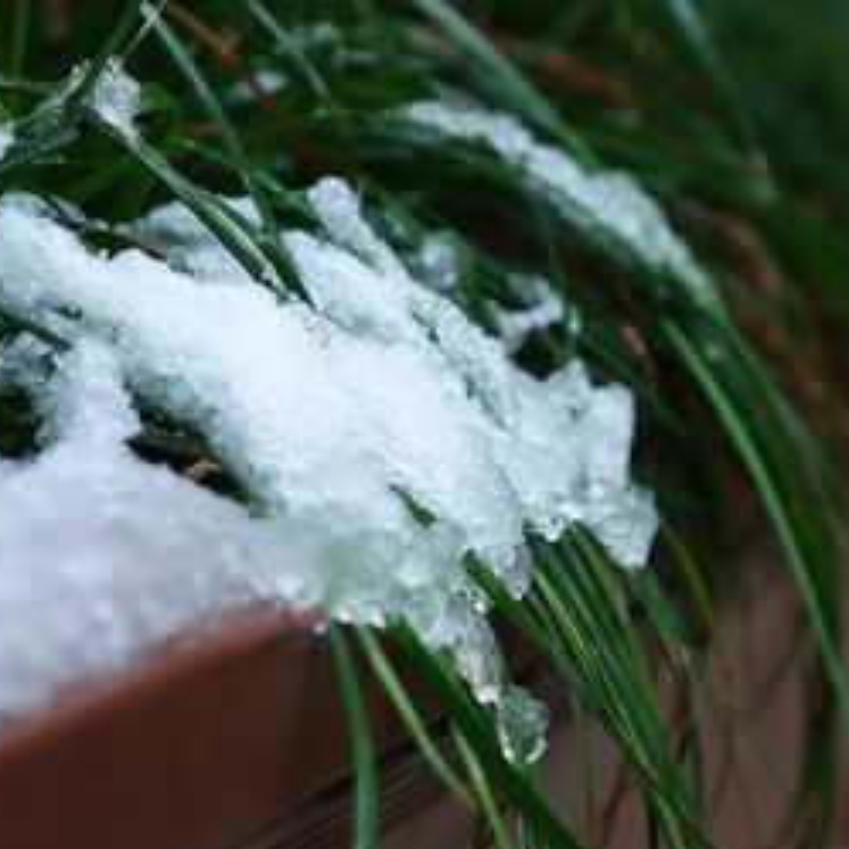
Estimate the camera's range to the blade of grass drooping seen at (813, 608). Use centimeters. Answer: 73.8 cm
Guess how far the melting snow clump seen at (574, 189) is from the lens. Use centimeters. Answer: 79.1 cm
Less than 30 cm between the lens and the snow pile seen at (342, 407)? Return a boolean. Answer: false
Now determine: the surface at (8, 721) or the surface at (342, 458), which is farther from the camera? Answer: the surface at (342, 458)
